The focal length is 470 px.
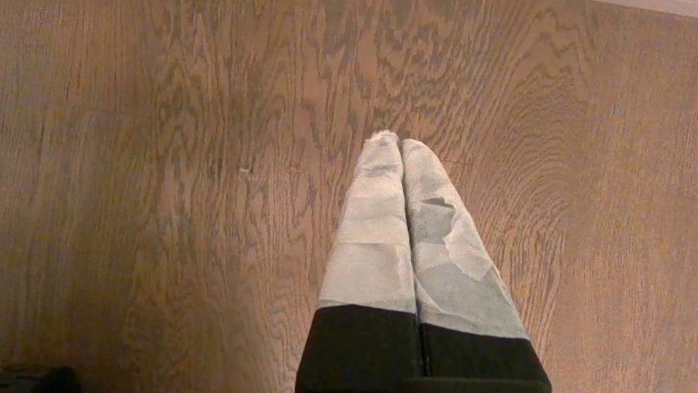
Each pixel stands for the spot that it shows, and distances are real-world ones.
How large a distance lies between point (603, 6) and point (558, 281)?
0.338m

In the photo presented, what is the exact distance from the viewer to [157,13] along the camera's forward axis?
0.541 m

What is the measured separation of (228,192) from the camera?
0.560 metres

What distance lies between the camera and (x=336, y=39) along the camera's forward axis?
1.795ft

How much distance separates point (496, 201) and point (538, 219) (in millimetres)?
56

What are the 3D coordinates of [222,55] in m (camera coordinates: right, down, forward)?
(-0.150, -0.167, 0.547)

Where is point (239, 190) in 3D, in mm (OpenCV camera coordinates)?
(-130, -8, 560)

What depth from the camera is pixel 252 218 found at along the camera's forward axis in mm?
563

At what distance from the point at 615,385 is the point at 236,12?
25.72 inches

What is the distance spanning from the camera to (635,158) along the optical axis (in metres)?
0.569

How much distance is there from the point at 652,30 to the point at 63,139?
71.8 centimetres

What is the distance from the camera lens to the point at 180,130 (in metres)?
0.553

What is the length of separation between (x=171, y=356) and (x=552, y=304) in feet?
1.540

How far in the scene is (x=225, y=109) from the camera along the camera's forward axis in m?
0.552

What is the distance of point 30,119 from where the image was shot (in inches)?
21.60

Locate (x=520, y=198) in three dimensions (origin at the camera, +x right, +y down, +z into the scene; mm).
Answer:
(208, 2, 568)

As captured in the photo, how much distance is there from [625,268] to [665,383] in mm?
160

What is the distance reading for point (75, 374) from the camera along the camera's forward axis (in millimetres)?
573
